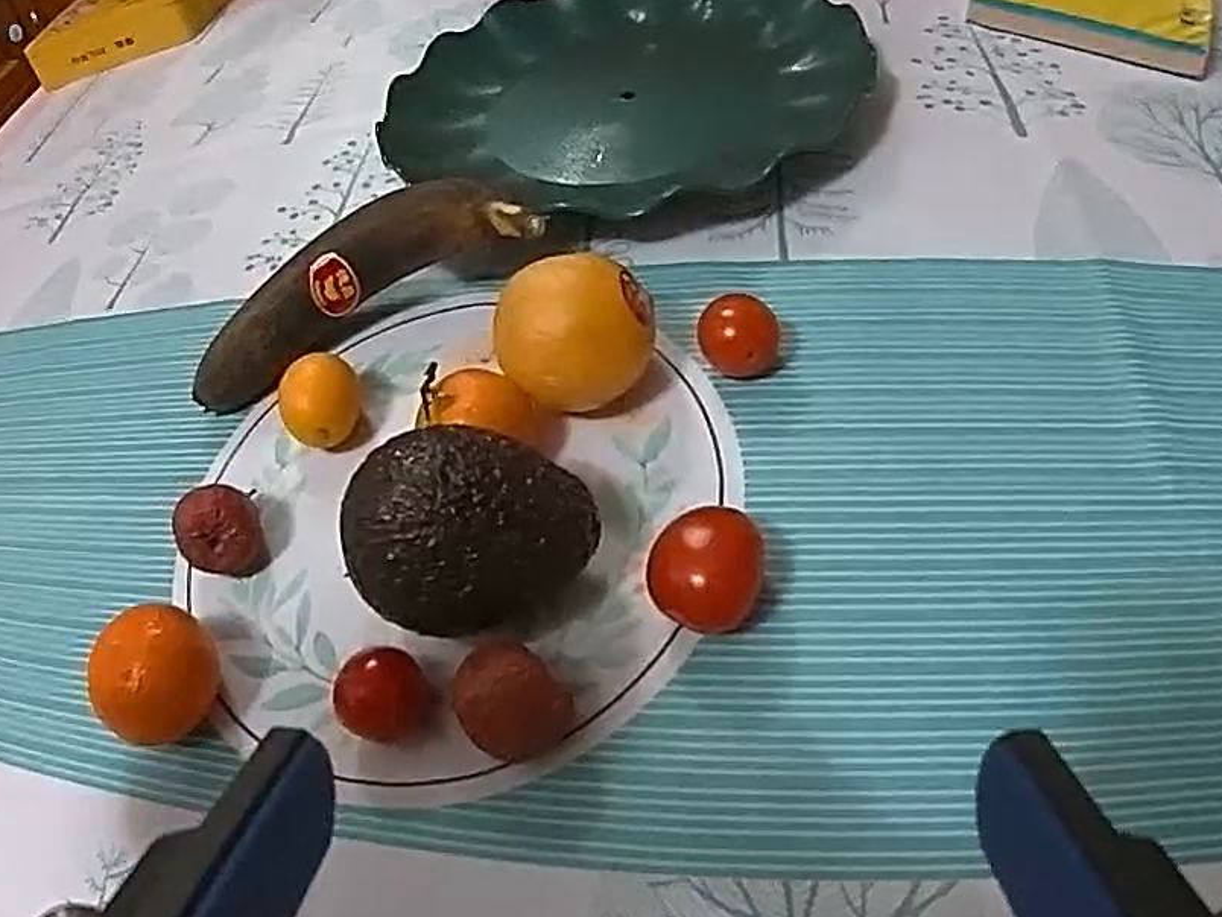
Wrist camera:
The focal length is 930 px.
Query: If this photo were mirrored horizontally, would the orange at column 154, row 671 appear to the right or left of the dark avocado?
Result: right
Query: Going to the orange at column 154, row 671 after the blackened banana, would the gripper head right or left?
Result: left
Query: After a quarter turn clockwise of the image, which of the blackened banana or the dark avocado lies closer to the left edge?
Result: the dark avocado
